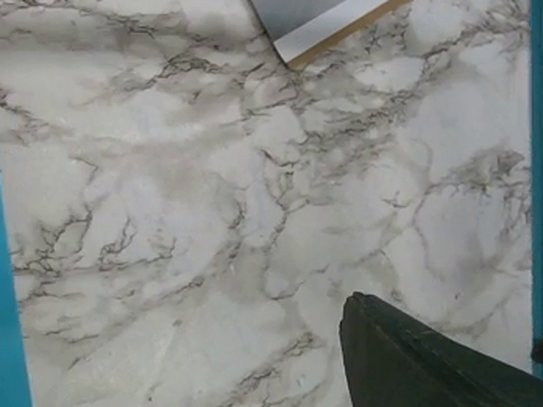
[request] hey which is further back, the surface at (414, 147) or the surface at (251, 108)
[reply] the surface at (414, 147)
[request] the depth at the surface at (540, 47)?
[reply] 36.1 centimetres
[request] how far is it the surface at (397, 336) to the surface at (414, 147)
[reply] 40.1 centimetres
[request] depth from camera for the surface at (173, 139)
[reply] 37.4 centimetres
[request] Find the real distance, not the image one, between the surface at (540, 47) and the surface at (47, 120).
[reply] 27.6 centimetres
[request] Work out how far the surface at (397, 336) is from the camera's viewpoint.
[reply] 11.5 centimetres
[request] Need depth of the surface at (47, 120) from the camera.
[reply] 32.8 centimetres
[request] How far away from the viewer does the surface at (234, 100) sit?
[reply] 40.4 centimetres
